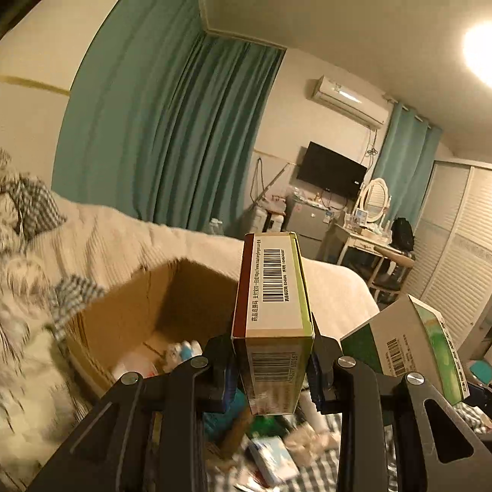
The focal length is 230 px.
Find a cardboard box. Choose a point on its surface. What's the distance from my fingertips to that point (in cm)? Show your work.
Where the fingertips would meet: pixel (272, 318), depth ≈ 13.1 cm
Cardboard box: pixel (272, 330), depth ≈ 7.9 cm
Forward = object depth - fingertip depth = 7.9 - 13.1 = -5.2 cm
Right of the fingertips ≈ 0.0 cm
Down from the fingertips ≈ -0.9 cm
Total distance = √(forward² + right² + down²) = √((-5.2)² + 0.0² + (-0.9)²) = 5.3 cm
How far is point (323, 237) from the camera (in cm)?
231.8
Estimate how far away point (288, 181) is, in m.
2.339
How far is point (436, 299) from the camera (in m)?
2.054
